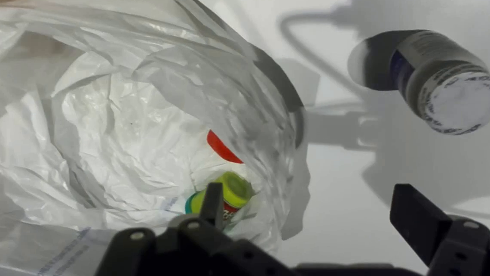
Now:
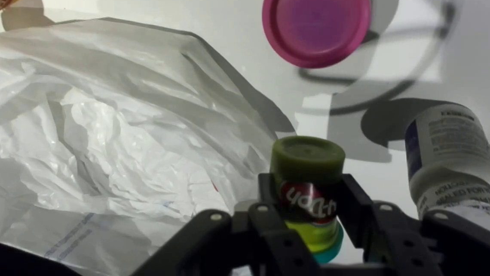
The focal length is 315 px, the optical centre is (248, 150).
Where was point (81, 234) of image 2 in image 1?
[76, 250]
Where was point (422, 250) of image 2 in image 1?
on the gripper
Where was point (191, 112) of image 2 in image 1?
[192, 45]
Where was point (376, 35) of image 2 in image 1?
out of view
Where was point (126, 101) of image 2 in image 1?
[123, 51]
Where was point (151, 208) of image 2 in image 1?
[150, 216]
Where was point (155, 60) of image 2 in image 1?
[149, 9]
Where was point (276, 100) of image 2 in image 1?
[269, 48]
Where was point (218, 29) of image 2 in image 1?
out of view
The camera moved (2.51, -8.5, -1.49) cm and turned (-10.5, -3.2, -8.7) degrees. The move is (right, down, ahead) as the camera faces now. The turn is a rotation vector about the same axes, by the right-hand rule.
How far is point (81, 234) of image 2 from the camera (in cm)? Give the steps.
Match in image 1: (76, 250)
Lens distortion: small
With the camera's turn undone = (76, 250) rotated by (10.5, 3.2, 8.7) degrees = (95, 164)
Parallax in y = 164 − 234 = -70 px
Pixels from centre = 164 − 150 = 14 px
Depth = (focal length × move down − pixels from centre × move ahead) ÷ parallax = (315 × (-8.5) − 14 × (-1.49)) ÷ (-70) = (-2677.5 − (-20.86)) ÷ (-70) = -2656.64 ÷ (-70) = 38.0 cm
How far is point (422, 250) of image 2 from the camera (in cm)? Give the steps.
Match in image 1: it moves with the camera, so can't triangulate
Depth ≈ 9.4 cm
